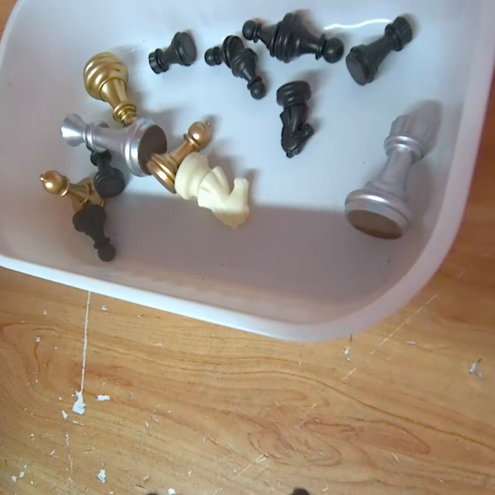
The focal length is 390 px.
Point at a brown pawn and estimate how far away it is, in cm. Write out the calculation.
Pixel: (164, 164)
Endpoints: (158, 180), (200, 121)
Size in pixels = sqrt((200 - 158)^2 + (180 - 121)^2) = 72 px
Physical size: about 4.0 cm
Distance from the camera = focal length * physical size / size in pixels = 390 * 4.0 / 72 = 21.7 cm
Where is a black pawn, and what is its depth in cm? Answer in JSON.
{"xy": [364, 58], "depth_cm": 18.2}
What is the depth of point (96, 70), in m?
0.242
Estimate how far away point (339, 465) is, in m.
0.181
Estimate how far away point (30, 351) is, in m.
0.281
